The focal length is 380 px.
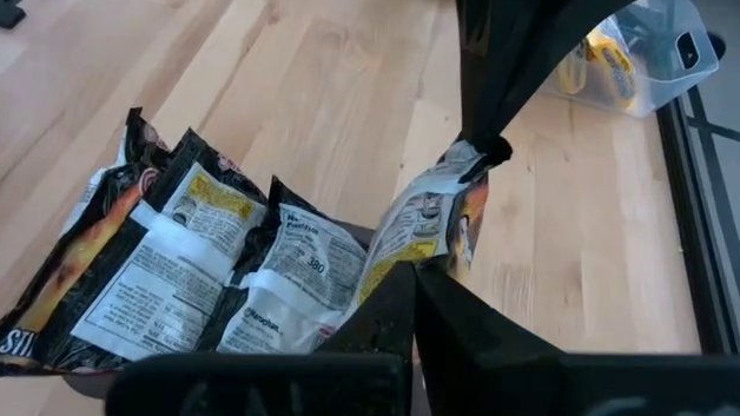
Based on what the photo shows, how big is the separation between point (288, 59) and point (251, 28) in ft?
0.20

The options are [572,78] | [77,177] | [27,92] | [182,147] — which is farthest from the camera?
[572,78]

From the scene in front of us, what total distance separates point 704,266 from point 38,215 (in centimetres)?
58.2

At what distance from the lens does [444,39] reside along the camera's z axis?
473mm

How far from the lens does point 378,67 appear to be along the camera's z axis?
430 mm

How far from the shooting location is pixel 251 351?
19.7cm

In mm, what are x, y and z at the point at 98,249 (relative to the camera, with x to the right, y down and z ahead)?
(-124, 19, 173)

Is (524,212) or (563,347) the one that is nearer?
(563,347)

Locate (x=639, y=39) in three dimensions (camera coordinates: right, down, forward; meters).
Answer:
(0.374, -0.234, 0.521)

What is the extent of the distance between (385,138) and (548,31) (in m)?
0.26

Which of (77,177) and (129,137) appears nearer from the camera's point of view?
(129,137)

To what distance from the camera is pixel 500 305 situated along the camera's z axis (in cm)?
32.1

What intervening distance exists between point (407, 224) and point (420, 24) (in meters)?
0.42

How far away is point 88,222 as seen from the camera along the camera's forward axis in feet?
0.57

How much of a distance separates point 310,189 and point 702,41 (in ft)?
1.58

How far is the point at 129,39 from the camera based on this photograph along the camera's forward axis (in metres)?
0.39

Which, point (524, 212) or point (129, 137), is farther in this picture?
point (524, 212)

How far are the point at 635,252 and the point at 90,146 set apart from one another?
51.5cm

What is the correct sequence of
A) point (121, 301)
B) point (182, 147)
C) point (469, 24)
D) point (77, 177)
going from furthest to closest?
point (77, 177), point (182, 147), point (121, 301), point (469, 24)

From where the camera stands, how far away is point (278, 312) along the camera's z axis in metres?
0.21

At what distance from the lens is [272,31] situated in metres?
0.43

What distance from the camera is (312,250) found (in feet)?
0.76

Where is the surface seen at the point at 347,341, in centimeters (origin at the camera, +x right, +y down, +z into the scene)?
(-0.4, 2.1, 6.1)
